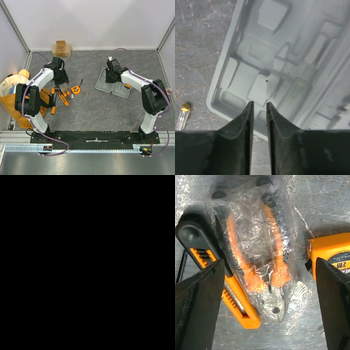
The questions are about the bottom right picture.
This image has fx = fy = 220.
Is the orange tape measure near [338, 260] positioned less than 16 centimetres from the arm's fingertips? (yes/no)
Yes

